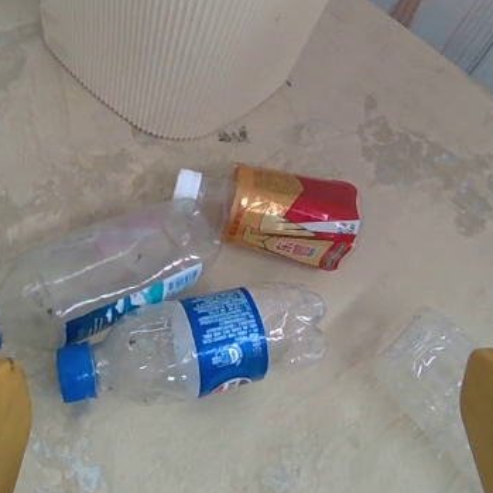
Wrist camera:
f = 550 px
Q: Estimate the distance from the camera to the dark blue label at [228, 327]. Roughly is fine.
A: Approximately 309 mm.
Q: Depth estimate for the blue-labelled bottle at [74, 286], please. Roughly is fine.
A: It's 304 mm away.
Q: Let's figure out how wide the dark blue label at [228, 327] is. Roughly is fine.
A: Best guess: 40 mm.
